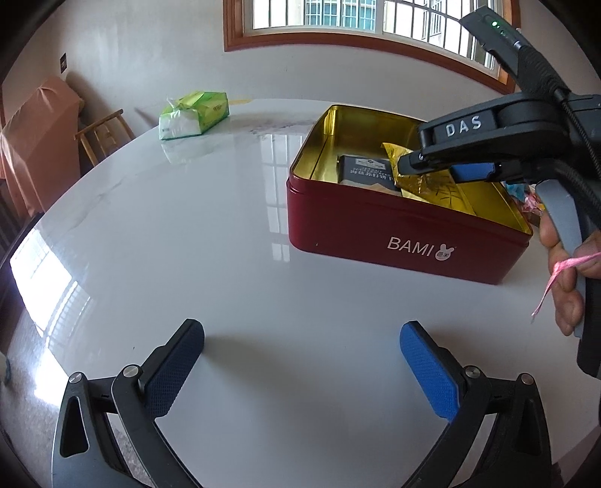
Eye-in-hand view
Does the spot at pixel (x=259, y=353) or the spot at pixel (x=266, y=444) sit farther from the camera?
the spot at pixel (x=259, y=353)
Camera-to-spot at pixel (x=394, y=381) range? A rough figure will do.
10 centimeters
am i right that the spot at pixel (x=234, y=321) is further from camera than the spot at pixel (x=199, y=387)
yes
how far away is the spot at pixel (x=419, y=402) from the camera in this shot
A rough figure will do.
9 centimeters
i need the depth for the spot at pixel (x=333, y=375)
A rough figure will do.
10 centimeters
